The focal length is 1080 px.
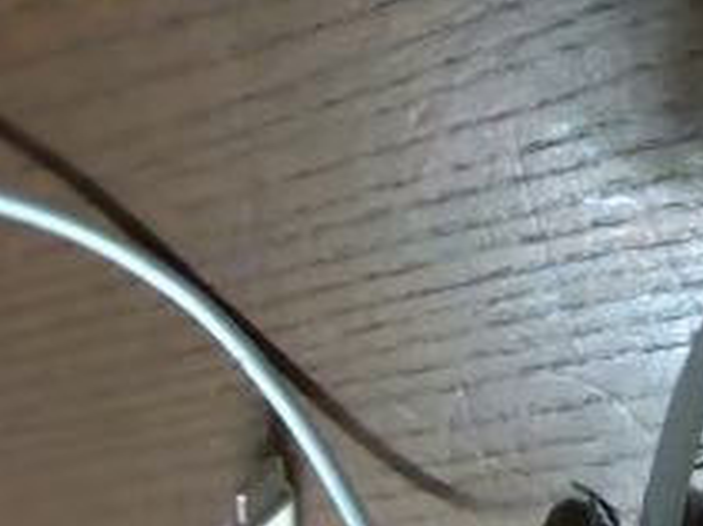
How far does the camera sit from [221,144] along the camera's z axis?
136mm

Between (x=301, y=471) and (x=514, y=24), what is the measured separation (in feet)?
0.25

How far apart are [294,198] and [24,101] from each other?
1.32 inches

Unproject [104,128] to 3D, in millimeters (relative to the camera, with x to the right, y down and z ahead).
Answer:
(-28, -16, 139)

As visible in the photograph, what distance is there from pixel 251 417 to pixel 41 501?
1.66 inches

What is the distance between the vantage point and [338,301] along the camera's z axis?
0.14 metres

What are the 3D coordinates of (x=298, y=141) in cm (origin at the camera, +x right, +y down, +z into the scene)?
(-0.6, -1.4, 13.2)

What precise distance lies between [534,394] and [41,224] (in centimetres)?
6.6

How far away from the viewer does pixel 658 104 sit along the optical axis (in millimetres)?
114

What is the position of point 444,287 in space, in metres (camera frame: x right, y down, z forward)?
(0.012, 0.003, 0.136)

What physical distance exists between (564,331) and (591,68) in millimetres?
36

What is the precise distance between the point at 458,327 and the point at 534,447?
21 millimetres

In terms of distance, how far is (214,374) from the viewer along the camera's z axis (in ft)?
0.51

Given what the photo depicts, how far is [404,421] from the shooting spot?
0.494 ft

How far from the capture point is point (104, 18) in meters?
0.13

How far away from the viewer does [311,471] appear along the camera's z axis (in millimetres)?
161

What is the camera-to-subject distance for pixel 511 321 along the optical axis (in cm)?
13.6

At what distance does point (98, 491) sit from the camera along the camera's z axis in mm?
177
